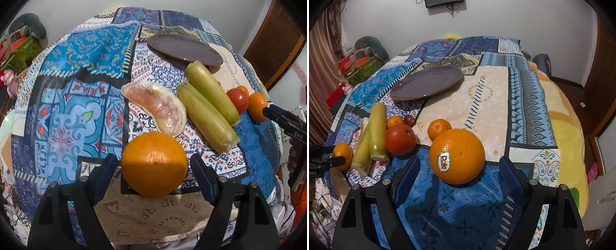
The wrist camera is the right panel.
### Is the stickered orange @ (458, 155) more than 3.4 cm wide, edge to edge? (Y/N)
Y.

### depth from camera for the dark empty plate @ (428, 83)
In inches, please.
11.5 in.

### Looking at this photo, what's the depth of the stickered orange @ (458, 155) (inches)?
4.6 in.

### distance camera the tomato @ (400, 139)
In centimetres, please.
14.8 cm.

